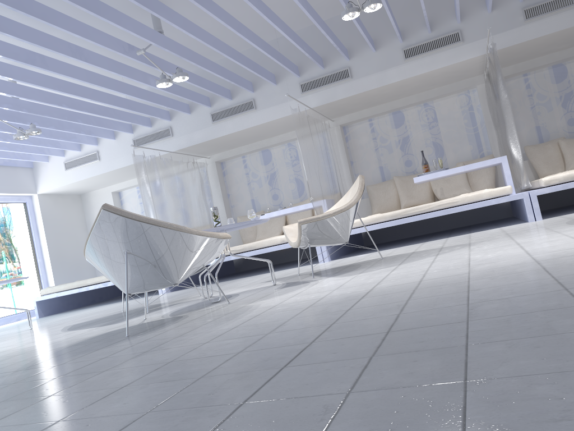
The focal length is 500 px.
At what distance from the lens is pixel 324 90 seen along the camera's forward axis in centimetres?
662

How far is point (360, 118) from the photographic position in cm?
747

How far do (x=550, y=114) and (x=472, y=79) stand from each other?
114 centimetres

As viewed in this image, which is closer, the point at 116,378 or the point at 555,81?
the point at 116,378

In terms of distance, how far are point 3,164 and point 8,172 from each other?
0.16m

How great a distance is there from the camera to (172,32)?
19.7 feet

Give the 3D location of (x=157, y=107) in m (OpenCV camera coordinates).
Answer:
(-1.97, -1.64, 7.54)

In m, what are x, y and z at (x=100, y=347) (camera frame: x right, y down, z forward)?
(-0.95, 0.67, 2.53)

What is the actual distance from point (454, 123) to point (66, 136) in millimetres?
5680

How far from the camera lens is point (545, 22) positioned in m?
5.69

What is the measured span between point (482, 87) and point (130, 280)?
571cm

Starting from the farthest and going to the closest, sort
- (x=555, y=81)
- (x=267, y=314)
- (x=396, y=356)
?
1. (x=555, y=81)
2. (x=267, y=314)
3. (x=396, y=356)

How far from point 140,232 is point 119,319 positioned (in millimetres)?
1469

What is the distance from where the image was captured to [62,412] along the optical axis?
1363 millimetres

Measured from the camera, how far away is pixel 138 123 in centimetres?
727

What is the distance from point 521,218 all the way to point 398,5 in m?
3.02

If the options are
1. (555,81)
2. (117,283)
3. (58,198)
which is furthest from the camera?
(58,198)

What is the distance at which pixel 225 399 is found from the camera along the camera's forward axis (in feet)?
3.79

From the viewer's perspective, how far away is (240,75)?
7.04m

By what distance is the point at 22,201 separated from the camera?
828 centimetres

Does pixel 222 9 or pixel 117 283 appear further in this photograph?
pixel 222 9

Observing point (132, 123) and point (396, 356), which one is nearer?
point (396, 356)

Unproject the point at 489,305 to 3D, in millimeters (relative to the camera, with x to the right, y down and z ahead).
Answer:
(628, 279, 1544)
